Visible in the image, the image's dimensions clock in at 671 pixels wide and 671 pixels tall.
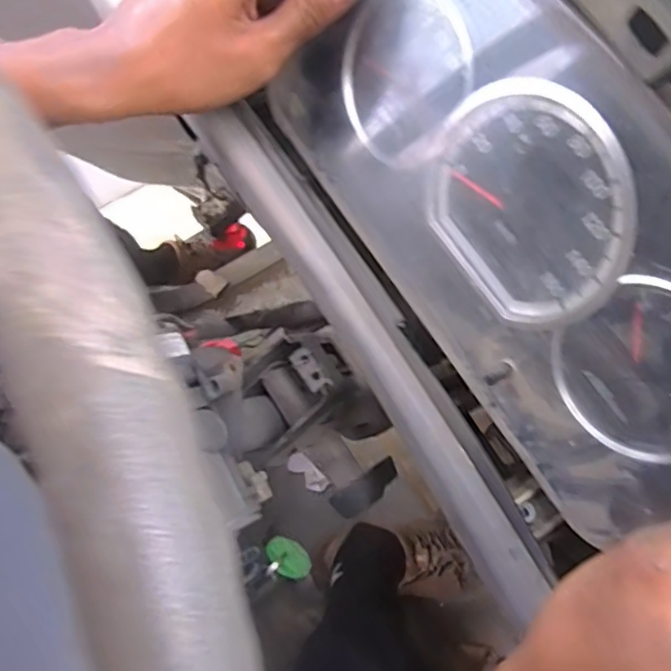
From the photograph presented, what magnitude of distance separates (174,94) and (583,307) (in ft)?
0.781

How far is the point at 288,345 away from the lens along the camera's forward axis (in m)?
0.414

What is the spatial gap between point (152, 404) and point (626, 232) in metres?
0.238

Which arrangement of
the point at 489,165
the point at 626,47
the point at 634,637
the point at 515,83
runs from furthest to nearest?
the point at 489,165 → the point at 515,83 → the point at 626,47 → the point at 634,637

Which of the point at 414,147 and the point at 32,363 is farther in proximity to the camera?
the point at 414,147

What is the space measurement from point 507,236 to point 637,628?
208 millimetres

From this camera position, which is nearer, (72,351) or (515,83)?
(72,351)

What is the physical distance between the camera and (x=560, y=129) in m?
0.288

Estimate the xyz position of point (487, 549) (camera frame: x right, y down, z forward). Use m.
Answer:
(0.078, 0.110, 0.303)

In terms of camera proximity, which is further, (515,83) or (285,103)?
(285,103)

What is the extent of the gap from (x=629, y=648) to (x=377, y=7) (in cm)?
33.4

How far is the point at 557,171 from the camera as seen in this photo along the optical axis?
296mm

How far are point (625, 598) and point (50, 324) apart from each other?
184mm

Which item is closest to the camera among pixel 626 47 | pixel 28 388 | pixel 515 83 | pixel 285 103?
pixel 28 388

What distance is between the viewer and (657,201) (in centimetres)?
25.5

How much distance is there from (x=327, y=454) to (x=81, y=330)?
0.331 metres

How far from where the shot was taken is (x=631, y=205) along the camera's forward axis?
26.8 centimetres

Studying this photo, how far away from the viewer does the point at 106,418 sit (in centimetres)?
11.4

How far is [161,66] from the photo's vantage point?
1.032 ft

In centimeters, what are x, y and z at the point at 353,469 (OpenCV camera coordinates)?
(1.4, 9.6, 43.4)

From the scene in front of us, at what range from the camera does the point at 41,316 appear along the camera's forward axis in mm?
115

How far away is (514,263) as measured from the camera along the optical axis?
32.7cm

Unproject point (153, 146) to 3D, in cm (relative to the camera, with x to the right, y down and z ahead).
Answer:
(-24.1, -25.4, 84.5)
